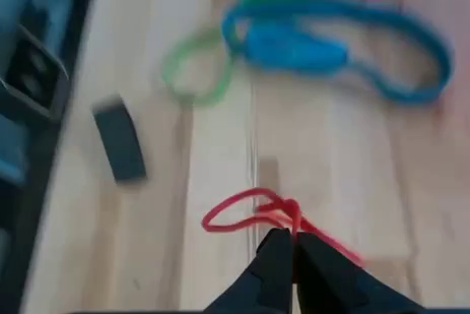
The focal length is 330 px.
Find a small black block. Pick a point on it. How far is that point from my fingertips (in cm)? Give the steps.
Where the fingertips would meet: at (297, 240), depth: about 10.9 cm
Small black block: at (122, 142), depth: about 20.2 cm
Ahead = object depth - fingertip depth = 20.2 - 10.9 = 9.3 cm
Right of the fingertips: about -9.9 cm
Down from the fingertips: about -4.4 cm
Total distance = sqrt(ahead^2 + right^2 + down^2) = sqrt(9.3^2 + (-9.9)^2 + (-4.4)^2) = 14.3 cm
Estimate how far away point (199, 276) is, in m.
0.183
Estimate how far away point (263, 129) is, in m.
0.212
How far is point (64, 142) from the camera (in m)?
0.225
